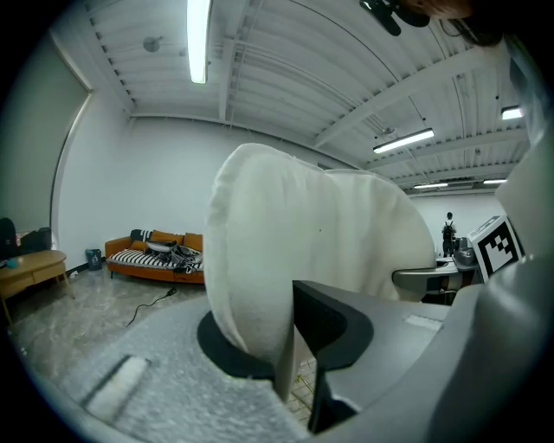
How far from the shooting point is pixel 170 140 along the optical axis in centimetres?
163.4

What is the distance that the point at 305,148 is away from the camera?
2649 mm

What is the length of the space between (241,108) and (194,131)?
0.895 m

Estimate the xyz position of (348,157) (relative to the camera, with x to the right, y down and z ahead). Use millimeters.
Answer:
(1768, -1574, 2906)

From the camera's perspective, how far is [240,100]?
159.3 cm

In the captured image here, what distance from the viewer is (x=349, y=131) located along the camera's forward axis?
6.653ft

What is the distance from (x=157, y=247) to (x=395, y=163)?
15.911 feet

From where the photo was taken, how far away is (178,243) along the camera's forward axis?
5.416 ft

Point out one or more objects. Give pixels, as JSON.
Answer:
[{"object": "cushion", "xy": [285, 259]}]

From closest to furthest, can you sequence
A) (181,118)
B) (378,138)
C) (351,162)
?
(181,118), (378,138), (351,162)

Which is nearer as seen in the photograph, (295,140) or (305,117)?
(305,117)

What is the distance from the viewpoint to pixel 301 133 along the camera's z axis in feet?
7.815

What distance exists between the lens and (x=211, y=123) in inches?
74.17

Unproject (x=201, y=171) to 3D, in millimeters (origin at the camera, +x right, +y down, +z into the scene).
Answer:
(-1263, -788, 1886)

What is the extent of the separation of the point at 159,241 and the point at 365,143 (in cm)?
404.2

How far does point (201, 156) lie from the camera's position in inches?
73.57

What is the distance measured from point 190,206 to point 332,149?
3152 millimetres

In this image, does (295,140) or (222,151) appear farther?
(295,140)
